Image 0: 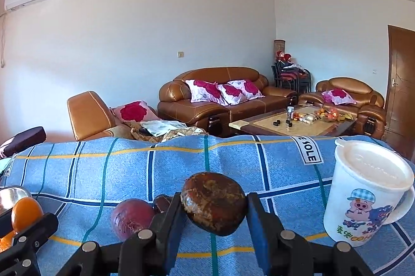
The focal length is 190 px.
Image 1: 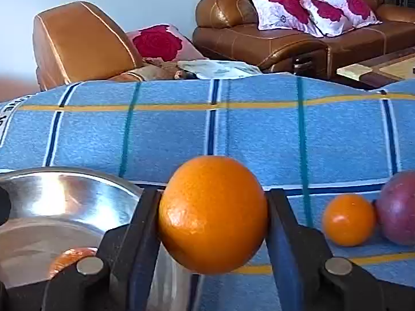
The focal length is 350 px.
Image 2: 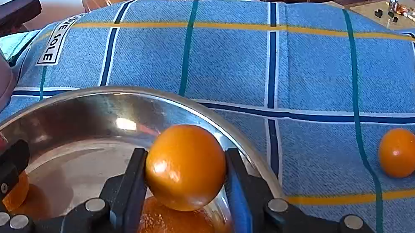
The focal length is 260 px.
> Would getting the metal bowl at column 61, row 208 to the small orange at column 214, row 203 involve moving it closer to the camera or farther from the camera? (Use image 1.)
closer
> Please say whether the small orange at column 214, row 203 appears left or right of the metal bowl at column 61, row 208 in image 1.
right
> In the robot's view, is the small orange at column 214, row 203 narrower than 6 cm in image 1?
yes
